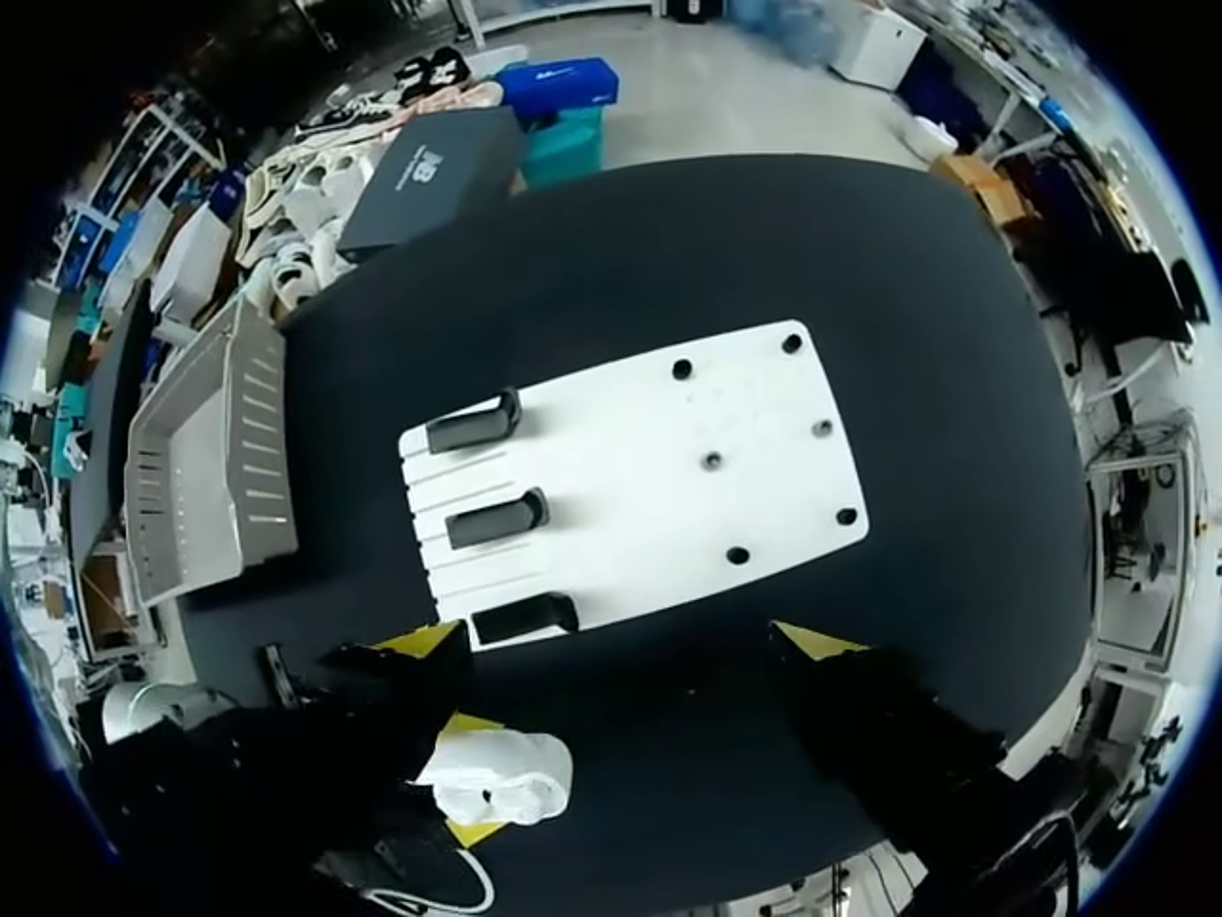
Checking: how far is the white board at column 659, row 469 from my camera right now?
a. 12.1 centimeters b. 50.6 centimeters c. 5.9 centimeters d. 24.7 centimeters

d. 24.7 centimeters

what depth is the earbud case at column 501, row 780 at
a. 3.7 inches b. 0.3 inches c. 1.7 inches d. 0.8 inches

a. 3.7 inches

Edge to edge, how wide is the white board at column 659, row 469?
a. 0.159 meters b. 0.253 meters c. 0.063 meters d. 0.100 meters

a. 0.159 meters

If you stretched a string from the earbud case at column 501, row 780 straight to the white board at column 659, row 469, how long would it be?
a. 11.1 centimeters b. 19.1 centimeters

b. 19.1 centimeters

